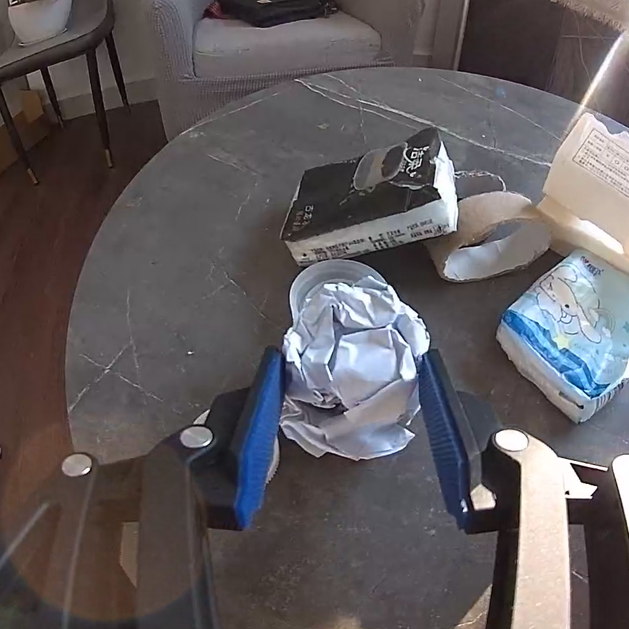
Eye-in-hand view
Can you tell whether the black tissue pack is farther from the camera or closer to it than the crumpled white paper seen at (355,347)?
=> Farther.
The black tissue pack doesn't move. Which way, right or left, does the torn cream package need to travel in the image to reach it?
=> Left.
With the torn cream package as reference, answer right or left: where is the crumpled white paper seen at (355,347) in the image?
=> Left.
With respect to the picture, does the crumpled white paper seen at (355,347) head down or up to reach the black tissue pack?
=> Up.
